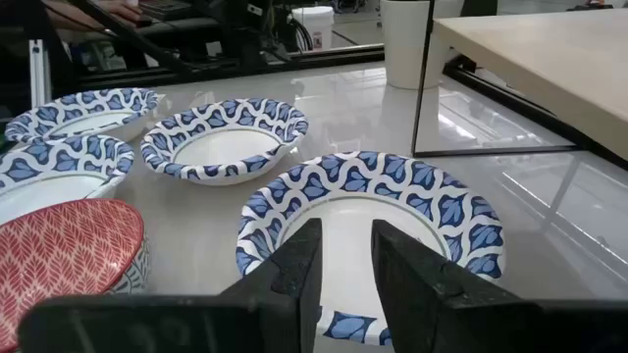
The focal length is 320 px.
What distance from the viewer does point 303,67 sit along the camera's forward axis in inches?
28.05

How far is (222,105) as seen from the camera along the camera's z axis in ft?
1.403

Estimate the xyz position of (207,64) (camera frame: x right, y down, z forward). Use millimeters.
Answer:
(-244, -257, 709)

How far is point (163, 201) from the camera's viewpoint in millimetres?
344

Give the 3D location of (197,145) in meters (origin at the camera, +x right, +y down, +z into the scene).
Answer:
(-0.150, -0.042, 0.400)

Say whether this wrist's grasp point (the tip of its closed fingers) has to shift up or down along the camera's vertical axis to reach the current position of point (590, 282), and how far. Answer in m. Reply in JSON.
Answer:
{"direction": "down", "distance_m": 0.060}

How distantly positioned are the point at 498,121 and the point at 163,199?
456mm

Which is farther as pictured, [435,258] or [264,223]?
[264,223]

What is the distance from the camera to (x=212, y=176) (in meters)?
0.304

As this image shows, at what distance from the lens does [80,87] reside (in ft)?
2.098

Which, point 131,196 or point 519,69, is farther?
point 131,196

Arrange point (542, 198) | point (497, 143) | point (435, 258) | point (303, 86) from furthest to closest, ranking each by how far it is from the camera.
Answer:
1. point (303, 86)
2. point (497, 143)
3. point (542, 198)
4. point (435, 258)

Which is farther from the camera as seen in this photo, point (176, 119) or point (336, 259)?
point (176, 119)

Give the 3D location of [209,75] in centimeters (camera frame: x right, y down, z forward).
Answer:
(-23.2, -22.4, 68.9)

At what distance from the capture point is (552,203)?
30.5 centimetres

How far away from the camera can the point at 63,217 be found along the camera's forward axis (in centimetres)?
24.0

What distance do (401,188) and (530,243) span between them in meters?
0.117

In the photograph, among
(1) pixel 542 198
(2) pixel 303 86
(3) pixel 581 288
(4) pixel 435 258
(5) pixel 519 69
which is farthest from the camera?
(2) pixel 303 86

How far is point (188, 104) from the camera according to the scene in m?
0.571

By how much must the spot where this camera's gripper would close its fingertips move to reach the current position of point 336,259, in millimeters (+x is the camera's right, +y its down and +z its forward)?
(6, 47, 145)

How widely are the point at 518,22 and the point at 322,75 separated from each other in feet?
1.468

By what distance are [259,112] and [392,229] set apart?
1.178 ft

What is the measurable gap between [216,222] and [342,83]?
40.2 centimetres

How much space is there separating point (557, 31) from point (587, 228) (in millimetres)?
174

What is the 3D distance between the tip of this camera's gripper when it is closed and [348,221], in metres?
0.175

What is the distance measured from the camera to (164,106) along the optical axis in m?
0.569

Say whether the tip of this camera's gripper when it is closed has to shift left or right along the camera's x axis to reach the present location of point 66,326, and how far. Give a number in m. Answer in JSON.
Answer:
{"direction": "left", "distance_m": 0.038}
